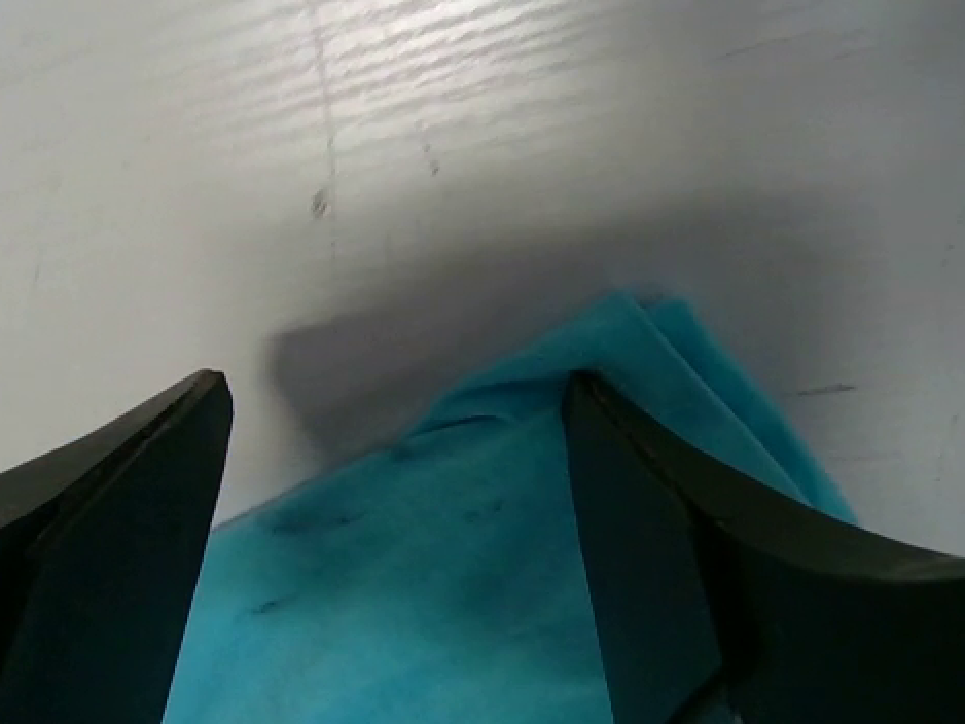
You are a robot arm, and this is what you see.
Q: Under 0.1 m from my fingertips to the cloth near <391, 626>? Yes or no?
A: Yes
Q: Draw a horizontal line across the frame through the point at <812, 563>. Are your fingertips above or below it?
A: Above
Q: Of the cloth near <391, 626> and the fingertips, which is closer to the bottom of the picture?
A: The cloth near <391, 626>
